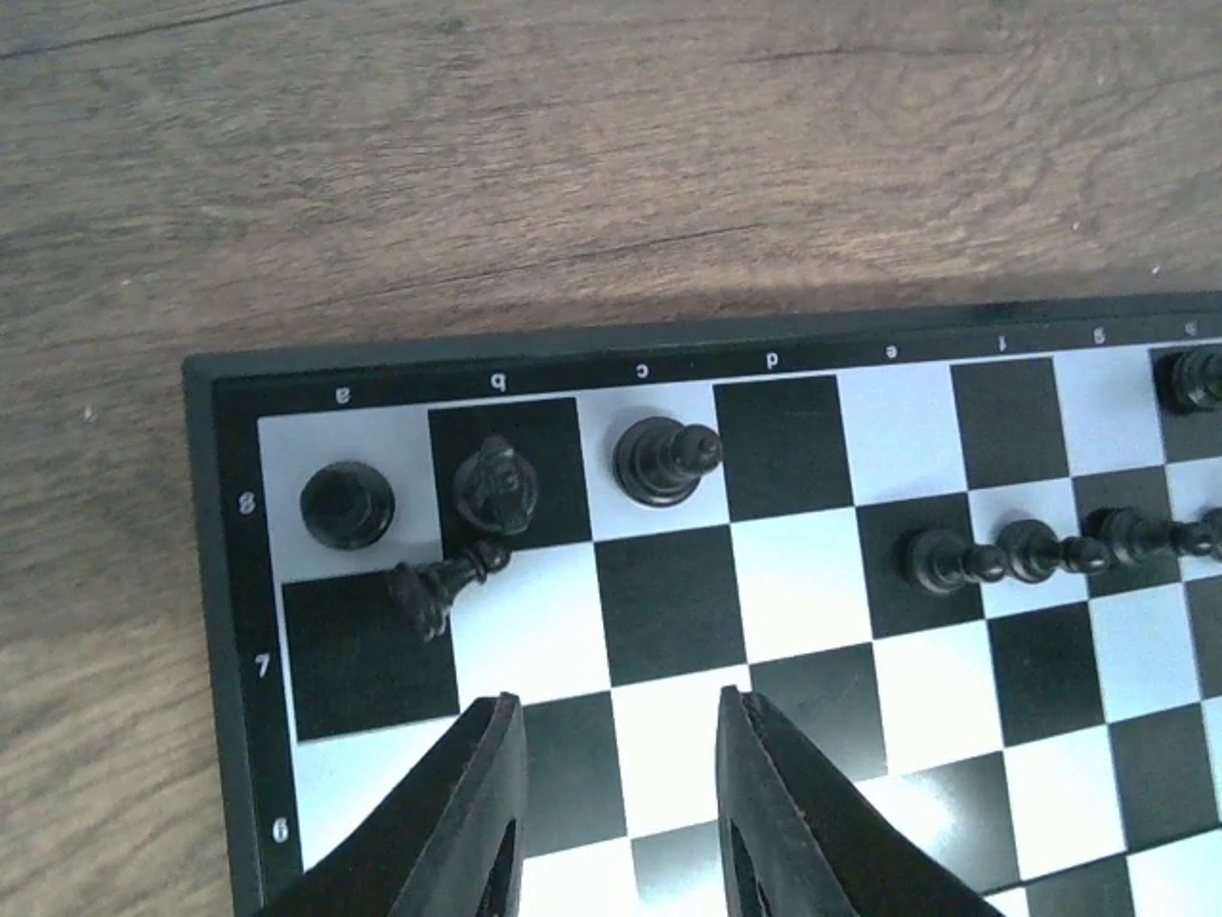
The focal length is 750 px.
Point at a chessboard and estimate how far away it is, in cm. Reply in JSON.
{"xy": [1028, 726], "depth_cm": 18.3}
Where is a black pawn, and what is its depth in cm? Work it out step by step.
Pixel: (944, 562)
Opposite edges: (905, 562), (1003, 562)
Span in pixels = 1003 - 905 = 98 px
Actual span ≈ 2.2 cm
Distance = focal length × actual span / span in pixels = 750 × 2.2 / 98 = 16.8 cm
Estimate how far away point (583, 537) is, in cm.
16.1
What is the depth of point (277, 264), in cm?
16.7
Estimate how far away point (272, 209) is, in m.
0.168
